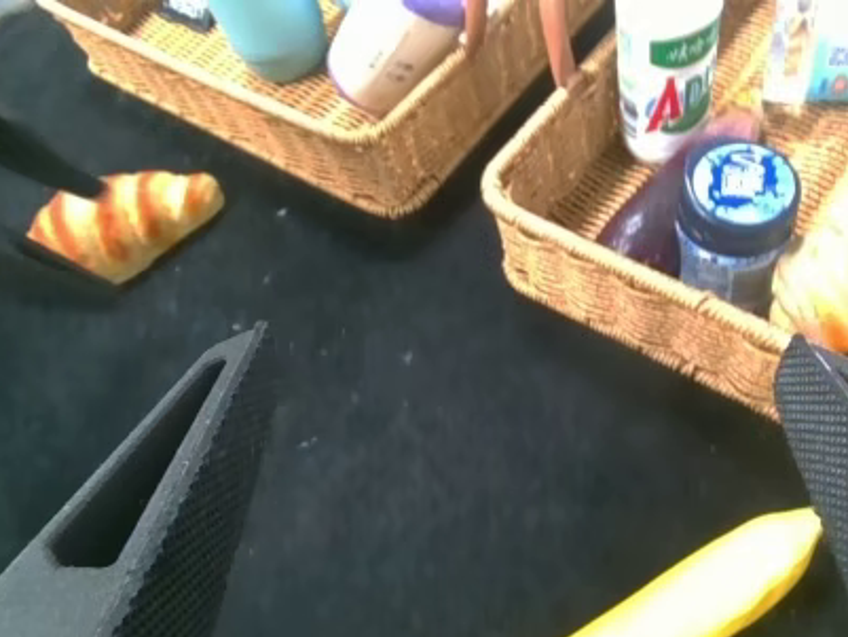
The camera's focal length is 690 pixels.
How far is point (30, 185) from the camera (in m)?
0.544
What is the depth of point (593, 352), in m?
0.370
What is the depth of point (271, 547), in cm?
36.0
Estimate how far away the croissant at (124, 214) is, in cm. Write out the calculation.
True size ≈ 6.7 cm
Edge pixels: (112, 174), (142, 271)
Size in pixels = sqrt((142 - 112)^2 + (271 - 174)^2) = 102 px
Distance = focal length * true size / size in pixels = 690 * 6.7 / 102 = 45.3 cm
